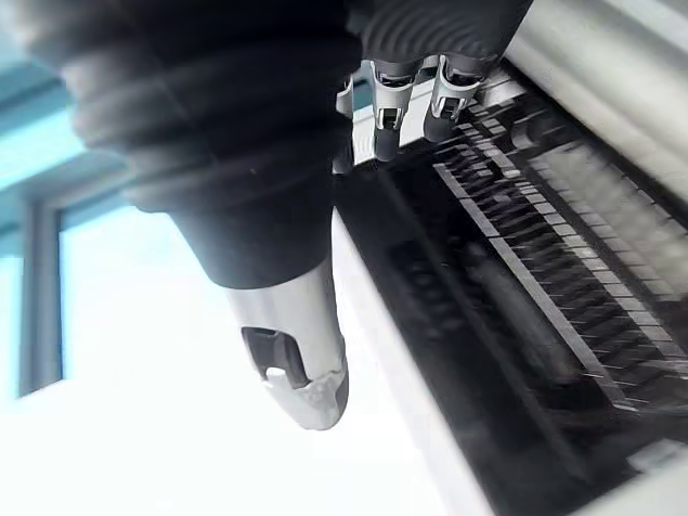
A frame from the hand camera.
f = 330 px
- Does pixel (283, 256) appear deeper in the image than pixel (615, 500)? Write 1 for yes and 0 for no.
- 0
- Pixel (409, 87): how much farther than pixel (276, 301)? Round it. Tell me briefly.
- I'd say 8 centimeters.
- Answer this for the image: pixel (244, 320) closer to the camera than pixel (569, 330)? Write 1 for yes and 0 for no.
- 1
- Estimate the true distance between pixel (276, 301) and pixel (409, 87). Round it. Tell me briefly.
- That's roughly 13 centimeters.
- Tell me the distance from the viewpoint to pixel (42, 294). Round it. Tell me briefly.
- About 86 centimeters from the camera.
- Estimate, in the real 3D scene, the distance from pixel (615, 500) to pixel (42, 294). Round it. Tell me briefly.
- Best guess: 127 centimeters.
